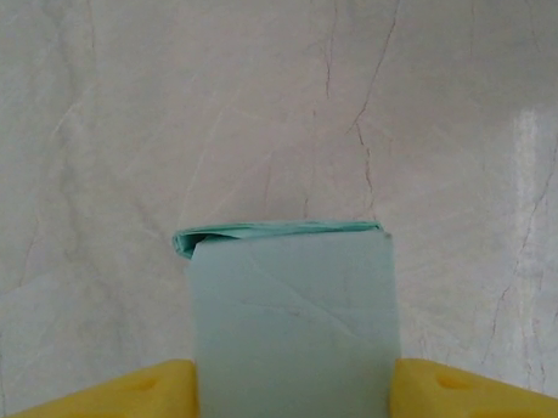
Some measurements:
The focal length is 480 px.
**Question:** distance camera point (x=240, y=276)
**Answer:** 9.2 centimetres.

**Question:** Any idea how far point (x=128, y=235) is from point (x=444, y=351)?
**Answer:** ~13.7 centimetres

**Question:** How far is point (x=86, y=298) away from point (x=455, y=84)?
**Answer:** About 17.5 centimetres apart.

**Question:** Pick the farther one: point (x=236, y=267) or point (x=444, y=351).
**Answer:** The farther one is point (x=444, y=351).

**Question:** What's the camera's distance to point (x=525, y=413)?
**Answer:** 6.8 centimetres, roughly.

**Question:** what is distance of point (x=455, y=84) to the camera
**Answer:** Maybe 19.5 centimetres.

**Question:** Measure how far point (x=236, y=267) and point (x=240, y=276) are from each other.
**Answer:** Roughly 0.2 centimetres in a straight line.

